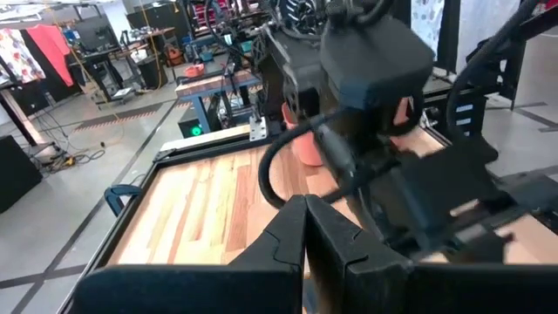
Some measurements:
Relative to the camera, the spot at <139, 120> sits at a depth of 14.3 feet.
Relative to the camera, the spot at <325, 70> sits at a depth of 0.6 feet.
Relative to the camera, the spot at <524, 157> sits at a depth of 5.8 feet.
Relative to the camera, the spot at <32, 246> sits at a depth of 7.2 feet.
